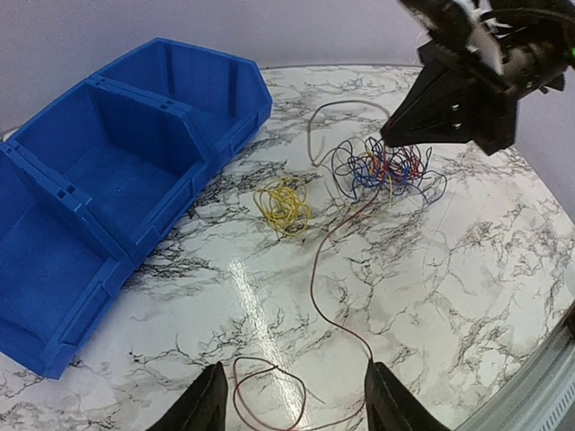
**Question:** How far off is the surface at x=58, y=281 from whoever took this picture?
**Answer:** 28.2 cm or so.

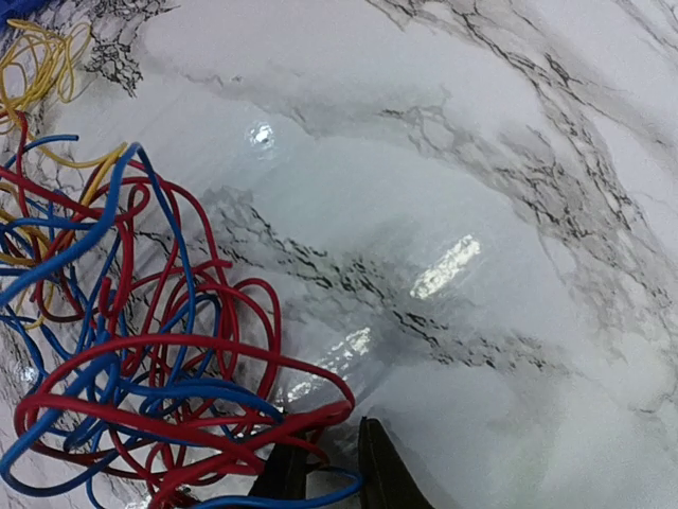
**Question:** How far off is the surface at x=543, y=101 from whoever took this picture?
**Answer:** 10.5 cm or so.

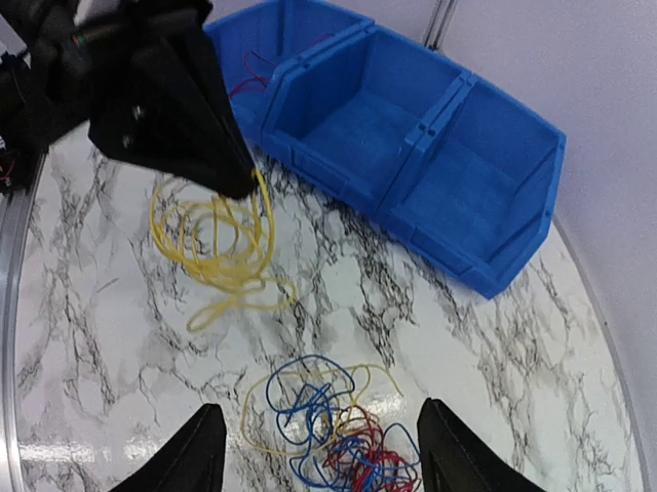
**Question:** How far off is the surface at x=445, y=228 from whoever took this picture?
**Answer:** 40.3 cm or so.

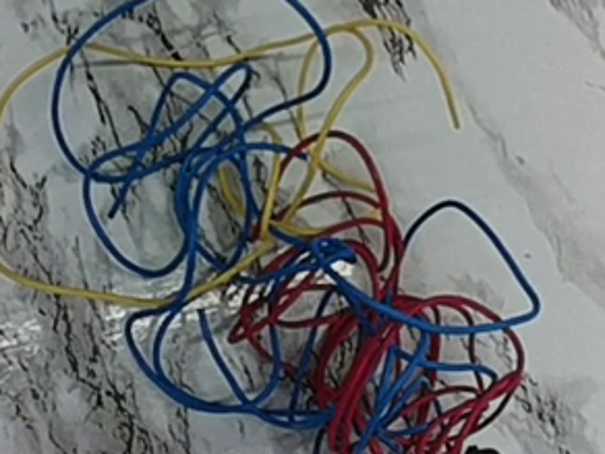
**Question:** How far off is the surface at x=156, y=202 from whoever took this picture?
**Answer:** 20.7 cm or so.

